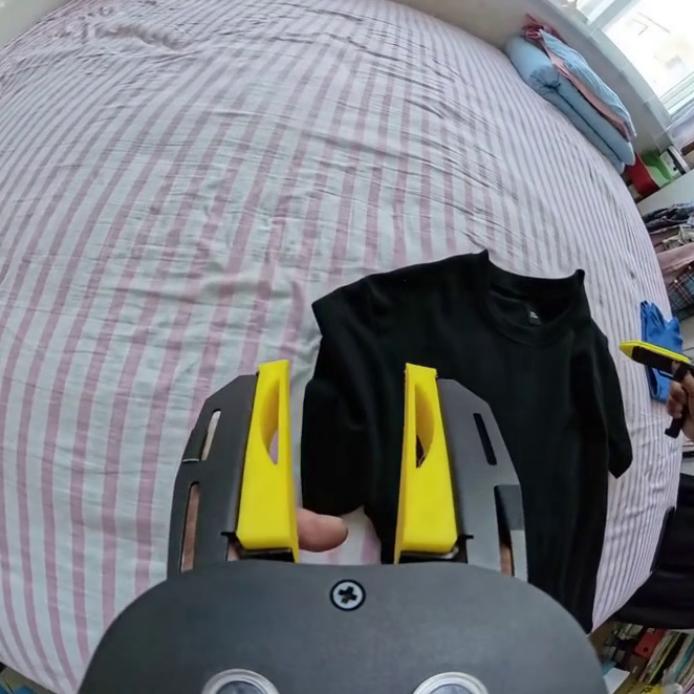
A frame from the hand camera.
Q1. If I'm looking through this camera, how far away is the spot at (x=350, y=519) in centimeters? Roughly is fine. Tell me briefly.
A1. Roughly 29cm.

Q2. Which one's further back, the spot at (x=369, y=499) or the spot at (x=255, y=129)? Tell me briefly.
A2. Probably the spot at (x=255, y=129).

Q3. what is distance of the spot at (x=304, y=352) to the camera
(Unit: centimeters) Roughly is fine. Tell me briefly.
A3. 34cm from the camera.

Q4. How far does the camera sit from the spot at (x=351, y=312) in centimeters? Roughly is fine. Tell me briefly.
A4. 34cm.

